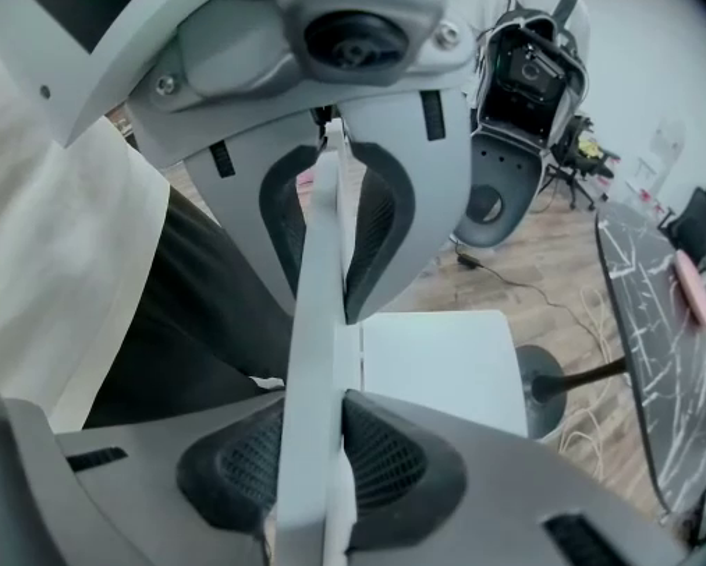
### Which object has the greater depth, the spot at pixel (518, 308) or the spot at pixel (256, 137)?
the spot at pixel (518, 308)

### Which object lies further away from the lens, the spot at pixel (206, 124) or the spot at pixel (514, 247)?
the spot at pixel (514, 247)

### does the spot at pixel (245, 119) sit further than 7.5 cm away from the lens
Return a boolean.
true

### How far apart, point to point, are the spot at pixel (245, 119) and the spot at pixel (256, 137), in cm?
1.8 cm

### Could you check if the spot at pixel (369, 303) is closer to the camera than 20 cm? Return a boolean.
true

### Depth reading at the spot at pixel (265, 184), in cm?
10.3 cm

